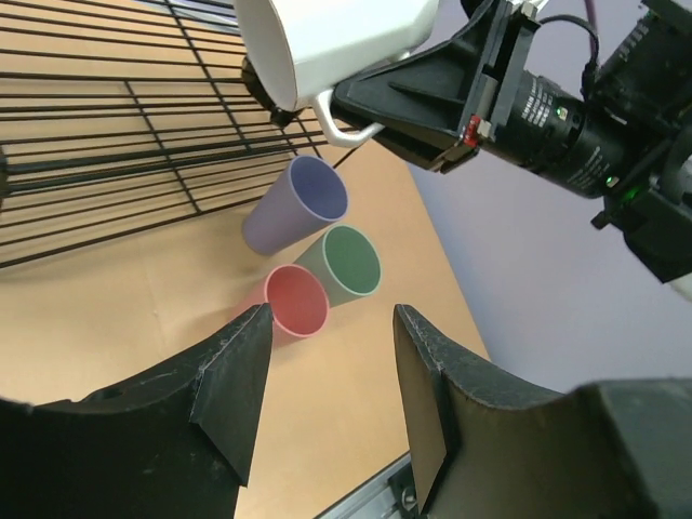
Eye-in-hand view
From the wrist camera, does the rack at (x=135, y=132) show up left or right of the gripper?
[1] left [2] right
1
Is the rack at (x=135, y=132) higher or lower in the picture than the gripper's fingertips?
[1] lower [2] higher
2
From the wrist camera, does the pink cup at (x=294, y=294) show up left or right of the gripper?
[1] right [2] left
2
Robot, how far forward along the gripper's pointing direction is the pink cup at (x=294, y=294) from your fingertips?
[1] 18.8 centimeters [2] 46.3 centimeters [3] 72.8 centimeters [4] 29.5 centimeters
1
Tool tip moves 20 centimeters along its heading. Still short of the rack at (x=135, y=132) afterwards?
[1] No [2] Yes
2
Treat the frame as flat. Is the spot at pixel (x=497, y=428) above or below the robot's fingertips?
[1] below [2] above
1
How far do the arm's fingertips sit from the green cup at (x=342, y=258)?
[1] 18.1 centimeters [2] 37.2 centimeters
2
